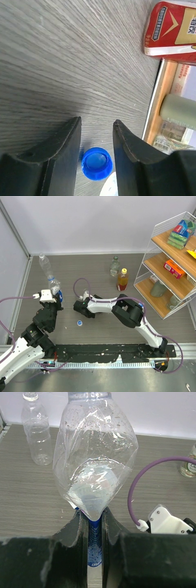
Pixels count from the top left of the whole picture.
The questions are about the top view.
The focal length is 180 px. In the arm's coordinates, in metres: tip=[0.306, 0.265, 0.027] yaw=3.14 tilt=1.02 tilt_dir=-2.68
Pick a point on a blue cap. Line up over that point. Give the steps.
Blue cap: pixel (97, 163)
Spot straight below the gripper: (81, 117)
Gap right in the image ≈ 0.007 m
Gap up in the image ≈ -0.053 m
Image right, in the arm's axes = (cos(yaw), sin(yaw)) = (cos(3.14), sin(3.14)) = (-1.000, 0.002)
Image up, in the arm's axes = (-sin(yaw), cos(yaw)) = (-0.002, -1.000)
Move = gap right × image right + gap up × image up = 0.007 × (-1.000, 0.002) + (-0.053) × (-0.002, -1.000) = (-0.007, 0.053) m
Target = tip + move = (0.306, 0.265) + (-0.007, 0.053) = (0.299, 0.318) m
Length of the move = √((-0.007)² + 0.053²) = 0.053 m
Already lined up (within 0.02 m)? 0.053 ≥ 0.02, so no
